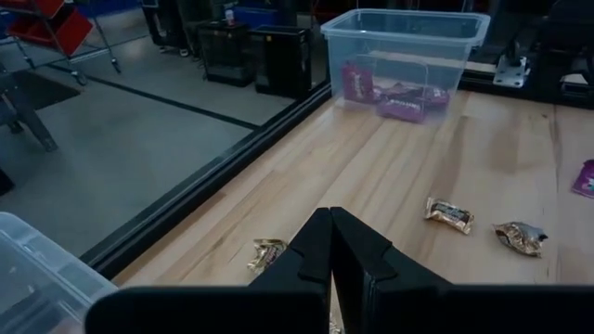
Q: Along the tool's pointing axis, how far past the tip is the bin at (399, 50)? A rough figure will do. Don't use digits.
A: Forty-one centimetres
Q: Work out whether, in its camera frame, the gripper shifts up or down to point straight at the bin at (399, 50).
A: Up
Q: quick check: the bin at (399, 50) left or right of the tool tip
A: Right
